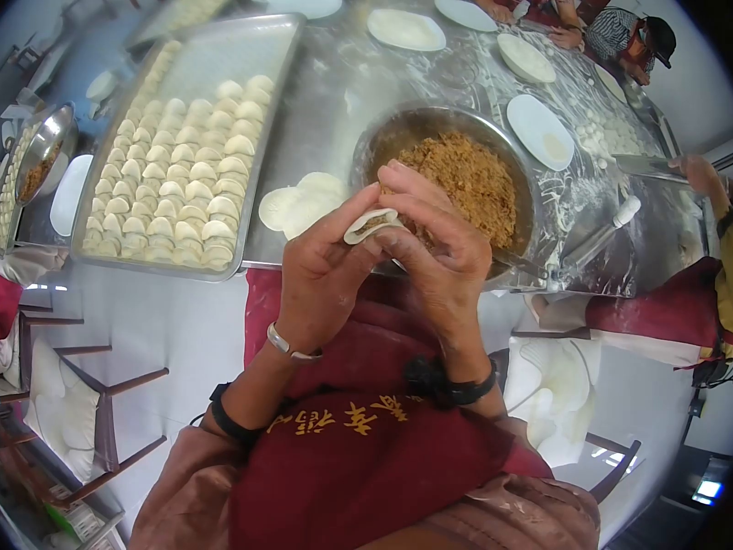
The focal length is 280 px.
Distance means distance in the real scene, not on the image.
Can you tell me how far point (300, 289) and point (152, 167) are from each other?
39.2 centimetres

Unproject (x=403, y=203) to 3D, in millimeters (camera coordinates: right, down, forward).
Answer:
(27, -52, 201)

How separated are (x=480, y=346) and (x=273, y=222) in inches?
12.43

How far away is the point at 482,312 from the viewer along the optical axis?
1211mm

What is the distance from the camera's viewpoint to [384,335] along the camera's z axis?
0.394 meters

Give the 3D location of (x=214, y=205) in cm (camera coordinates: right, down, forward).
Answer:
(-22.2, -10.4, 36.4)

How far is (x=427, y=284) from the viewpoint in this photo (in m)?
0.212

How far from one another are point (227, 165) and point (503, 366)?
28.64 inches

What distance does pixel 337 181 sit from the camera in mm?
406

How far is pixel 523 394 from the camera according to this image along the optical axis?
524 millimetres

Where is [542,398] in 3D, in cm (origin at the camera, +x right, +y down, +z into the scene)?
(42.1, 28.8, 52.4)

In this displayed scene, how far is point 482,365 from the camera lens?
0.868ft

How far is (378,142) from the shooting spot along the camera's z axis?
36.4cm

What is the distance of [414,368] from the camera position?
0.980 feet

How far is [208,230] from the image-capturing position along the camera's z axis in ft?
1.170

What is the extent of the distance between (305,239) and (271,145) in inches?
10.83

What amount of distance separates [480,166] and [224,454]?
18.28 inches

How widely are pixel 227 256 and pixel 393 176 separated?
0.269m
